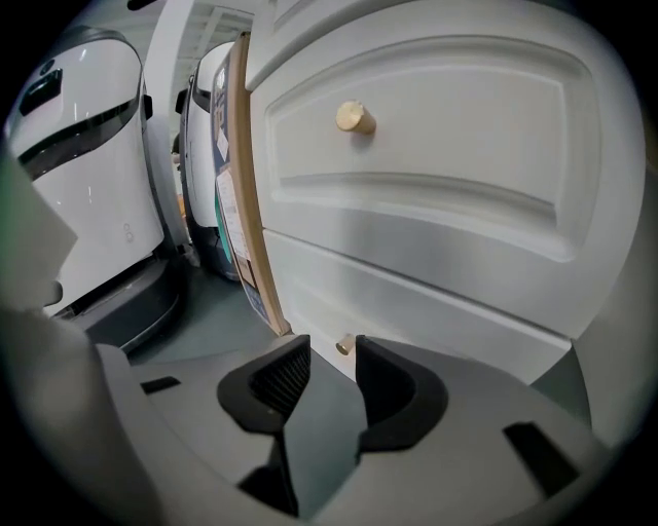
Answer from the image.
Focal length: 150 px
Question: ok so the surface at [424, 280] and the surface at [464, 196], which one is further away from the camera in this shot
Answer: The surface at [424, 280].

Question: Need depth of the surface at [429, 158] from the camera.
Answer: Approx. 72 millimetres.

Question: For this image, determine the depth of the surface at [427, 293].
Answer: Approx. 105 millimetres.

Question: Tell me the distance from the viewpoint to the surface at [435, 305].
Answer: Approx. 104 millimetres.

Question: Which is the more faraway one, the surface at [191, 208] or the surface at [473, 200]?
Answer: The surface at [191, 208].

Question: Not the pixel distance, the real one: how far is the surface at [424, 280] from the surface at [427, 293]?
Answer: Approx. 10 millimetres.

